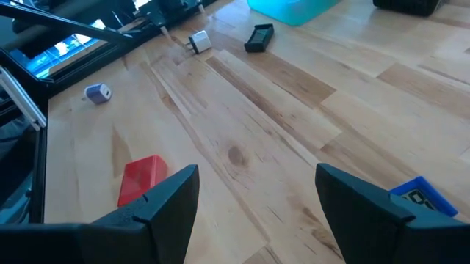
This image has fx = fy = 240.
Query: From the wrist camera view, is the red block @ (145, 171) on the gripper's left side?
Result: Yep.
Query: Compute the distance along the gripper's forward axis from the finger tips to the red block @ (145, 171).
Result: 0.146 meters.
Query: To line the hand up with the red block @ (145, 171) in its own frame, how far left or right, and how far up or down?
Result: 0.120 meters to the left / 0.084 meters down.
